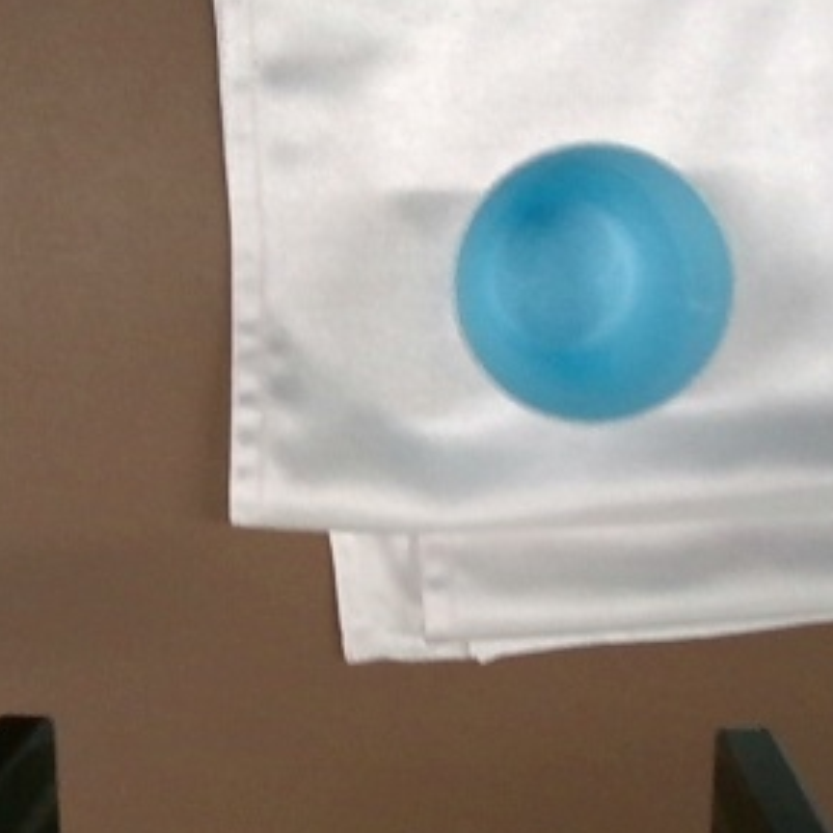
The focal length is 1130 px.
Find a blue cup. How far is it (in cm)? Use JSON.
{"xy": [594, 270], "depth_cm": 36.1}
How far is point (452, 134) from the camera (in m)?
0.377
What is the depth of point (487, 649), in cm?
38.9
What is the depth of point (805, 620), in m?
0.393
